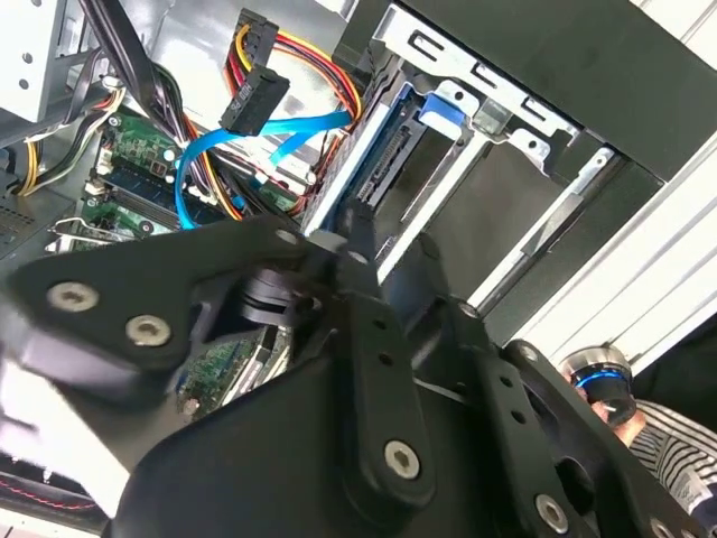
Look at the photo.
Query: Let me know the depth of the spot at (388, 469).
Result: 6.0 cm.
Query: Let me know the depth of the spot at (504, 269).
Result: 19.4 cm.
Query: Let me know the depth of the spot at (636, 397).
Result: 68.9 cm.
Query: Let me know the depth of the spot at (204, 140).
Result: 20.6 cm.
